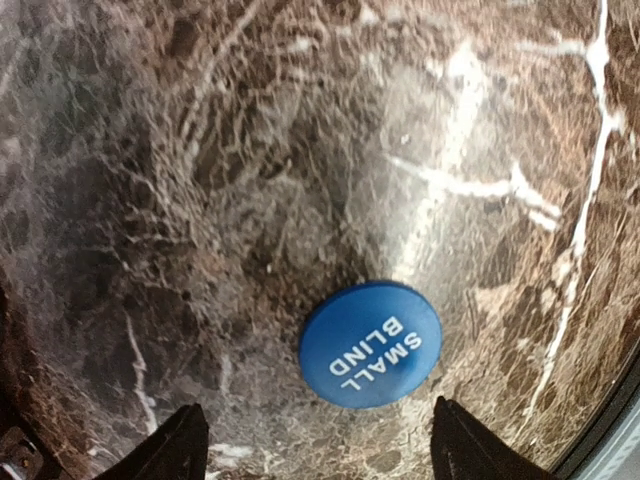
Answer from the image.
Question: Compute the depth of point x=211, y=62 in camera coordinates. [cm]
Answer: Roughly 8.4 cm.

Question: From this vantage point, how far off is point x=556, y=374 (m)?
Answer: I'd say 0.124 m.

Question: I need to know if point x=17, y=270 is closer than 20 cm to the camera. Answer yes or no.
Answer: Yes.

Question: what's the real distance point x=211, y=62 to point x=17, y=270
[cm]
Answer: My estimate is 10.2 cm.

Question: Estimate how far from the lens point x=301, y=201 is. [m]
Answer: I'd estimate 0.096 m.

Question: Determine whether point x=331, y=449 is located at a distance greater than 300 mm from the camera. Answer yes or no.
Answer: No.

